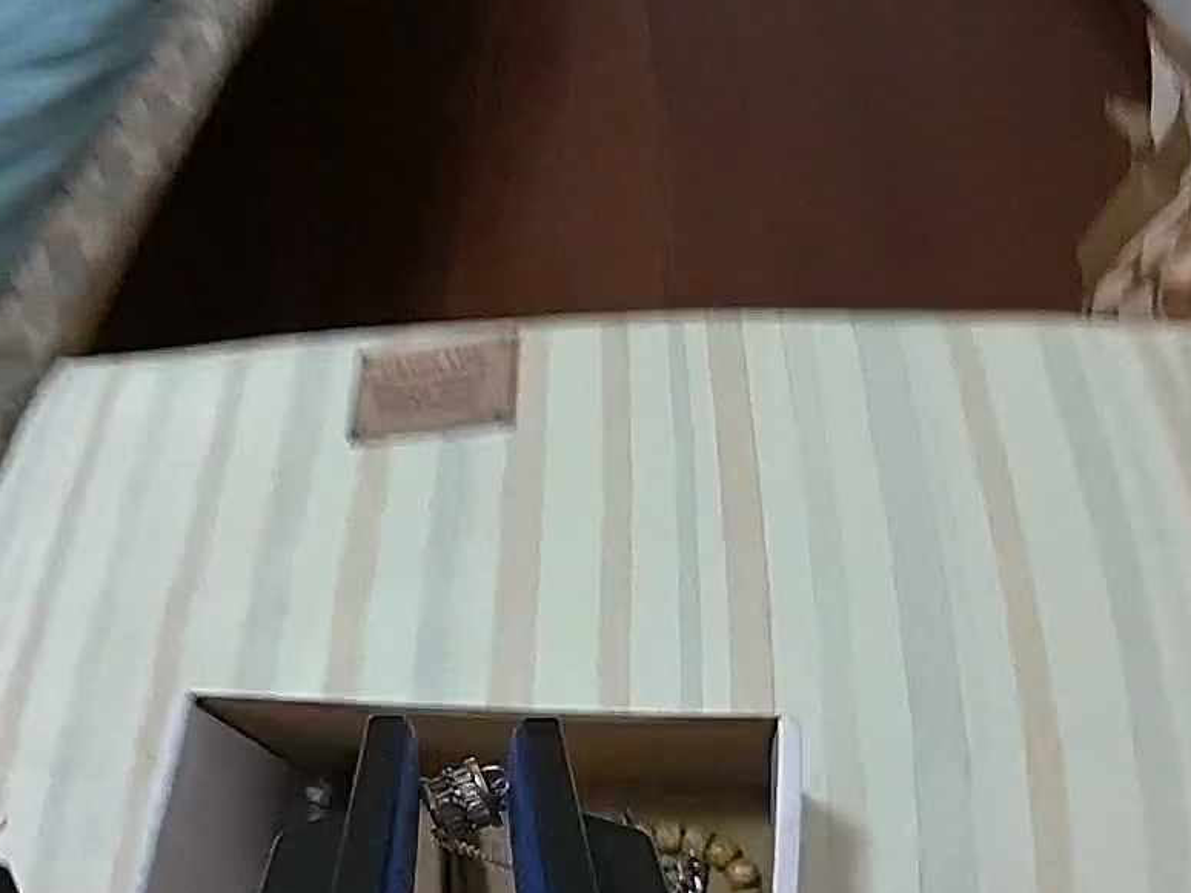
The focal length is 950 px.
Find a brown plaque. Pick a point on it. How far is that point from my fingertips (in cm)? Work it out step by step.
Where the fingertips would meet: at (468, 765), depth ≈ 12.9 cm
Brown plaque: at (463, 385), depth ≈ 39.9 cm
Forward = object depth − fingertip depth = 39.9 − 12.9 = 27.0 cm
Right of the fingertips ≈ 0.0 cm
Down from the fingertips ≈ -8.7 cm
Total distance = √(forward² + right² + down²) = √(27.0² + 0.0² + (-8.7)²) = 28.4 cm
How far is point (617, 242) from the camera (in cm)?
105.1
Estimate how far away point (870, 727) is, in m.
0.28
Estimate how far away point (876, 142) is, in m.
1.02
